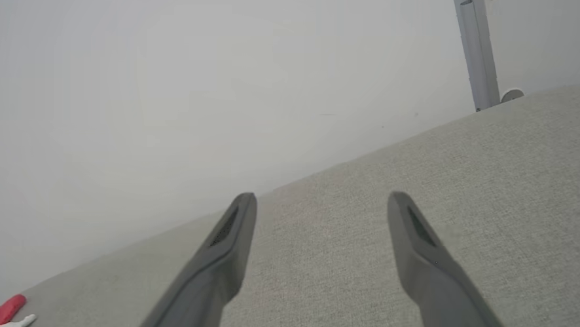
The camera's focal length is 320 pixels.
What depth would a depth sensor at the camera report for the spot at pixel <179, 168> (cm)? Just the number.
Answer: 64.1
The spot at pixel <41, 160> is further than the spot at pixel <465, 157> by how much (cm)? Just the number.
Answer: 30.9
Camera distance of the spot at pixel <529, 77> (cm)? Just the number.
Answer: 57.8
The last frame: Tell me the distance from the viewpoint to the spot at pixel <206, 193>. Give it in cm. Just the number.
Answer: 66.7
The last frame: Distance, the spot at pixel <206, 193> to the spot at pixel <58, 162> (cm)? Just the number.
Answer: 28.2
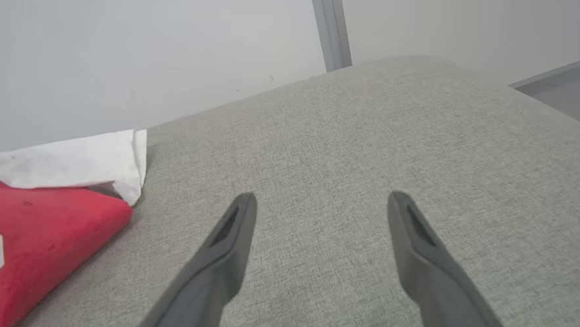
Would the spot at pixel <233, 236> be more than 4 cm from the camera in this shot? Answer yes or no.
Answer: Yes
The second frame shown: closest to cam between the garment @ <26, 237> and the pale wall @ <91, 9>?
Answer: garment
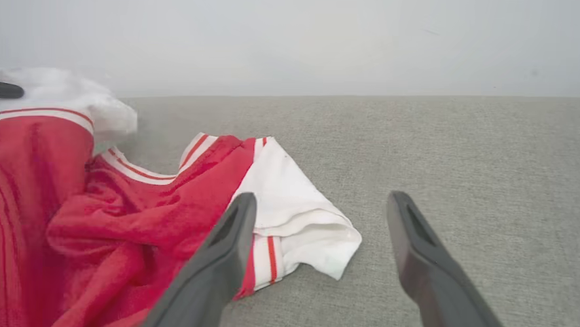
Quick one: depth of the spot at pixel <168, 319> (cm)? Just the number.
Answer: 6.9
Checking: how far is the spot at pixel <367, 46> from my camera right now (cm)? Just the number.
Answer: 51.1
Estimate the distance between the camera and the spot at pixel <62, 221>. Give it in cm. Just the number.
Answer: 23.6
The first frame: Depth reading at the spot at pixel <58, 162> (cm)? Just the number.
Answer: 64.2
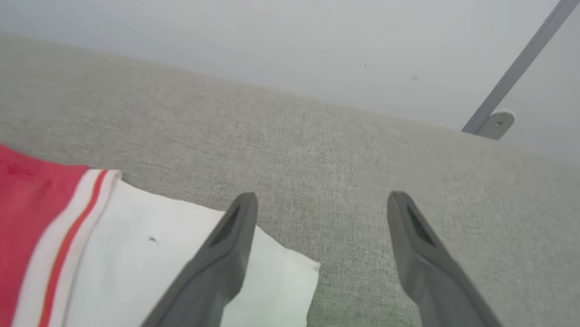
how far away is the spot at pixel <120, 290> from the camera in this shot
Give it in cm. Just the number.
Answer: 15.5
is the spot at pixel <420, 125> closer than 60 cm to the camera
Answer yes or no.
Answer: Yes
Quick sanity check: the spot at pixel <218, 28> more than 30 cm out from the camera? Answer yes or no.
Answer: Yes
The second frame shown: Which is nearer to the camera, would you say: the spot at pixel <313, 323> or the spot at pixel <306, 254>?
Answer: spot at pixel <313, 323>
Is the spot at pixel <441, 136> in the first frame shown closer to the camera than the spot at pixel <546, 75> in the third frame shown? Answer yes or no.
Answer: Yes
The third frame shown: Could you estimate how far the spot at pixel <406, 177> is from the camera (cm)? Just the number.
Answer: 26.6
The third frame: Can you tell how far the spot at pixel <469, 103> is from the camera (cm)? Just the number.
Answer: 34.3
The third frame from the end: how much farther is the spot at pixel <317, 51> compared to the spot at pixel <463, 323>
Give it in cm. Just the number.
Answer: 51.7
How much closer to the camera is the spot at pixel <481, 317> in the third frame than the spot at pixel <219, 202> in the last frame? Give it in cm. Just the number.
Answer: 12.9
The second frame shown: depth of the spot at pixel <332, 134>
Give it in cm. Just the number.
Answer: 28.5
